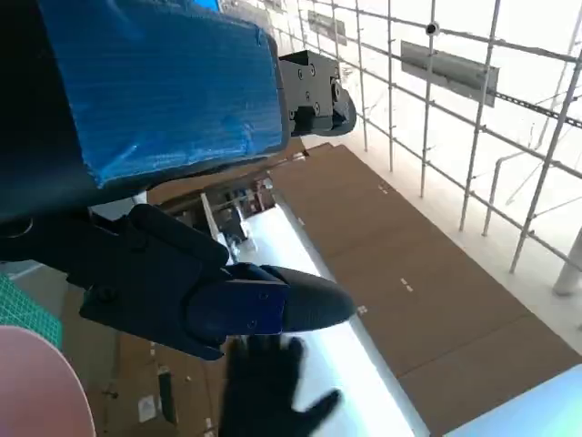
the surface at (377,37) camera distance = 355 cm
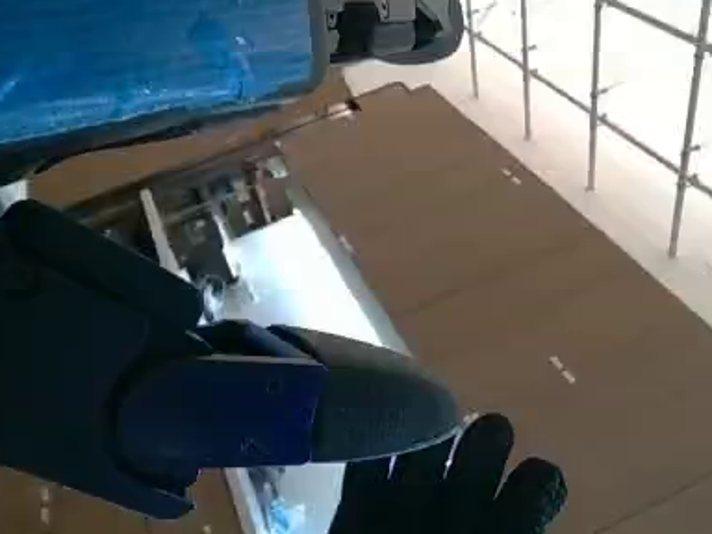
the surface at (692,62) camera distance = 298 cm
